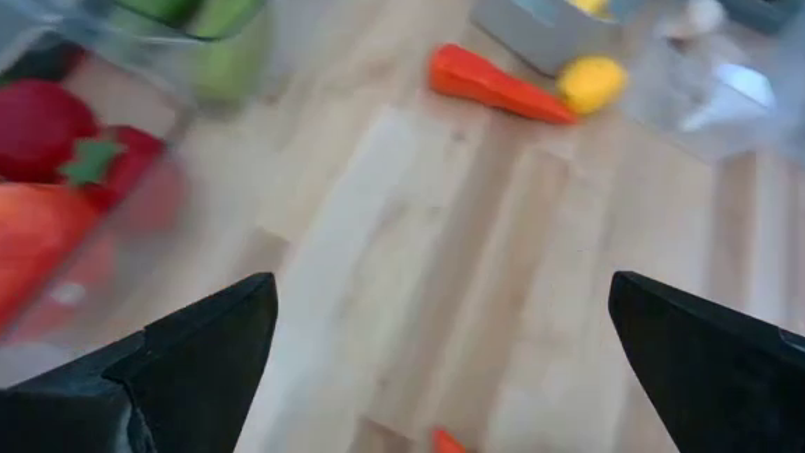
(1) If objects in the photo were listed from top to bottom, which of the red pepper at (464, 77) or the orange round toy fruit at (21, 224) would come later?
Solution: The orange round toy fruit
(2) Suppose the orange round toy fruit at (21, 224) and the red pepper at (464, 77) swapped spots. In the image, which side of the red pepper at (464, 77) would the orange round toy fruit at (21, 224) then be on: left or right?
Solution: Right
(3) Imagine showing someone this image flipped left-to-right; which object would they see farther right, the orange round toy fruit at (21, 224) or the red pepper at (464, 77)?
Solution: The orange round toy fruit
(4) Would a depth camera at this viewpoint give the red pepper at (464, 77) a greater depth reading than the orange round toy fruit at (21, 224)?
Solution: Yes
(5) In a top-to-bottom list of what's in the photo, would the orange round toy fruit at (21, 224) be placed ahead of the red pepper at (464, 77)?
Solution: No
